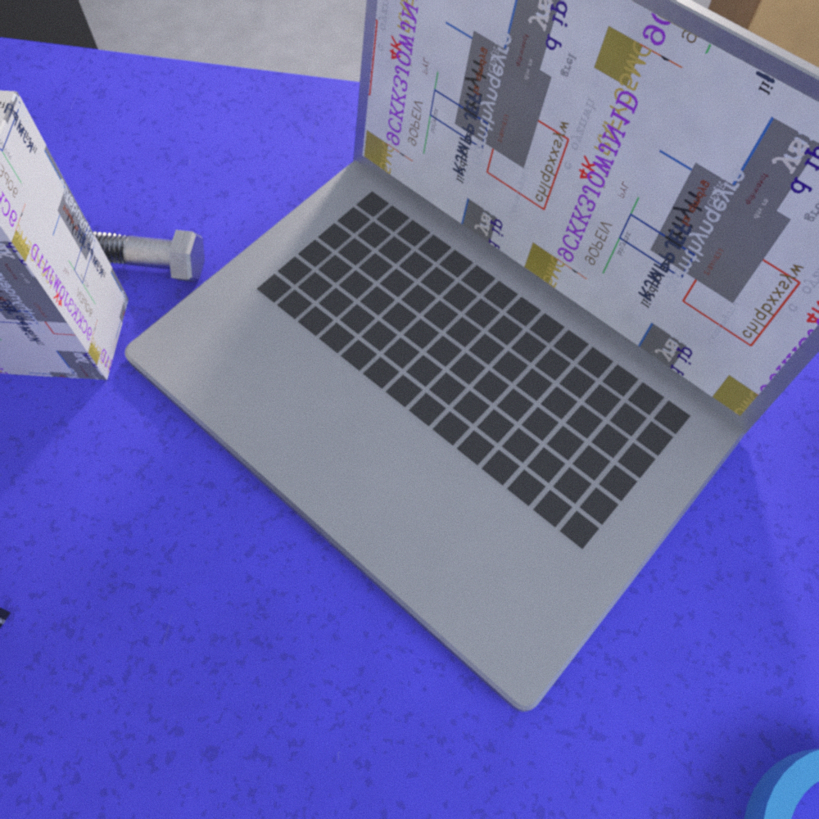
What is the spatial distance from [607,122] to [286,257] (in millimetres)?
225

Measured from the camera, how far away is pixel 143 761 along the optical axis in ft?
1.331

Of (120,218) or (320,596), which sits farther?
(120,218)

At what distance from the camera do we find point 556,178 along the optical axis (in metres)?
0.460

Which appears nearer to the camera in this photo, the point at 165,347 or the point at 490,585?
the point at 490,585

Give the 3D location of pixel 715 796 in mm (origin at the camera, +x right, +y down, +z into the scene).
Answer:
(154, 195, 401)

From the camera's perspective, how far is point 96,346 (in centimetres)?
48.3

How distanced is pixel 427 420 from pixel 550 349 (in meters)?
0.093

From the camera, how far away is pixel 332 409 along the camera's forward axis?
482 mm

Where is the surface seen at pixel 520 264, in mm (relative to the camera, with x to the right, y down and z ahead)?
(73, -95, 523)

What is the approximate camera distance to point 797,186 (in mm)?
370

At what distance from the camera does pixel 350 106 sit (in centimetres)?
61.2

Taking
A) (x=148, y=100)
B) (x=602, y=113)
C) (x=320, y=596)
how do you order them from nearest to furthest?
(x=602, y=113) → (x=320, y=596) → (x=148, y=100)

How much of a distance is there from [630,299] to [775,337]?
86mm

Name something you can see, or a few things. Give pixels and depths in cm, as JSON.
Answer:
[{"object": "bolt", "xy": [157, 252], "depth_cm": 51.9}]

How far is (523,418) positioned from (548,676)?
15.0 centimetres

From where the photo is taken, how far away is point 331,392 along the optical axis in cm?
48.8

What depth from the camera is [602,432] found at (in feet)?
1.563
